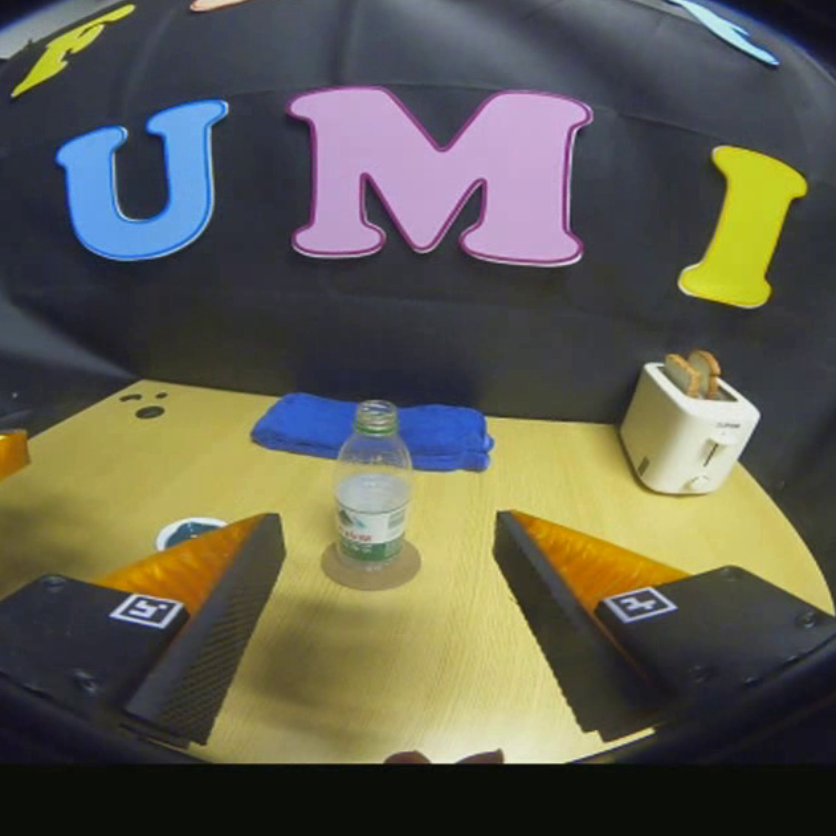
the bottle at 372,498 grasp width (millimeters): 59
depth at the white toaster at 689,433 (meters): 0.440
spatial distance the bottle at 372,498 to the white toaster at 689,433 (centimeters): 42.3
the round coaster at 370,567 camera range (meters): 0.372
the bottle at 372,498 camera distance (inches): 12.4
